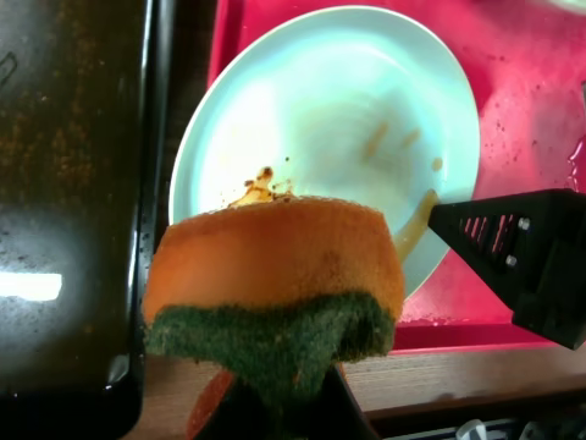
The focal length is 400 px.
- How far does the spot at pixel (160, 402) lie from the point of view of this shot?
- 25.9 centimetres
- Tell me how far into the scene the spot at pixel (134, 225) sits, measured from the camera.
- 20.8 centimetres
- is the spot at pixel (92, 252) nearer to camera compared to the spot at pixel (189, 319)
- No
- Could you tell me how far apart the spot at pixel (67, 220) and the spot at pixel (437, 275) really are?
- 24.2 centimetres
- Which of the spot at pixel (67, 220) and the spot at pixel (437, 275) is the camera farther from?
- The spot at pixel (437, 275)
- Range to the spot at pixel (314, 144)?
- 21.9 centimetres
